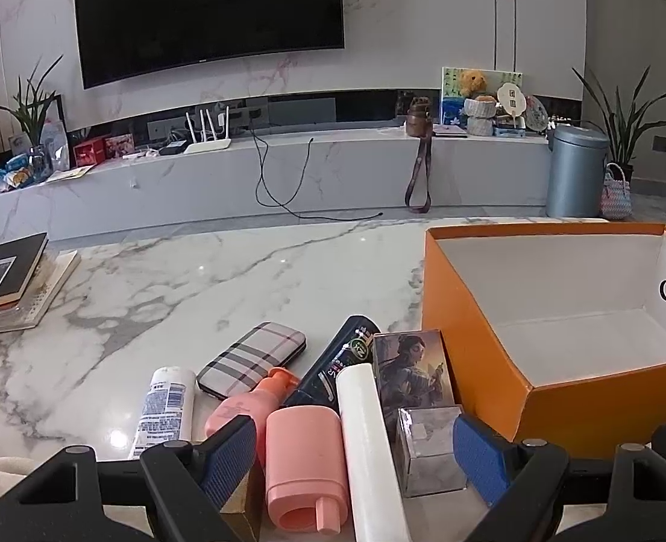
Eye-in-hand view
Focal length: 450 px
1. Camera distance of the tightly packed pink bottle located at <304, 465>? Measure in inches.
10.1in.
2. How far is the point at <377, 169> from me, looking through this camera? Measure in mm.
1849mm from the camera.
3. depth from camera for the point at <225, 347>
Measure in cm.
It's 45.2cm away.
